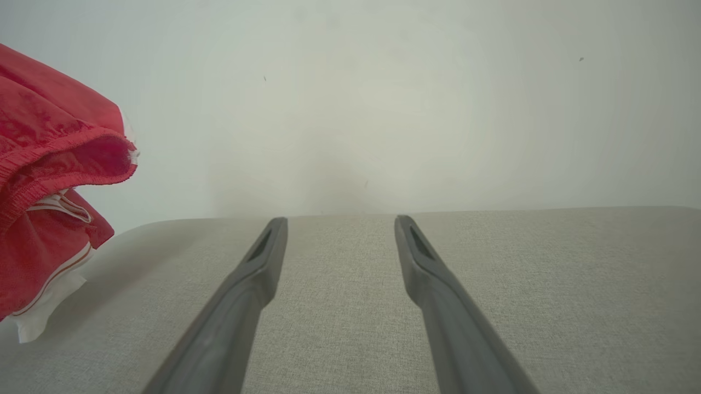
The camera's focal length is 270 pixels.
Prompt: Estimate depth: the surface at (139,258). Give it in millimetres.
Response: Roughly 410 millimetres

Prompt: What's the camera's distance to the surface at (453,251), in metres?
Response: Roughly 0.314 metres

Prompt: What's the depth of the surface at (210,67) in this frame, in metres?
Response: Roughly 0.569 metres

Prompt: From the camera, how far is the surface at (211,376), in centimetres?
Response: Roughly 5.6 centimetres

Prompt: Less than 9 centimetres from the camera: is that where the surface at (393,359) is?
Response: No

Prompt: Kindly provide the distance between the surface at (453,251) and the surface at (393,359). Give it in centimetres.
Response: Roughly 15.3 centimetres

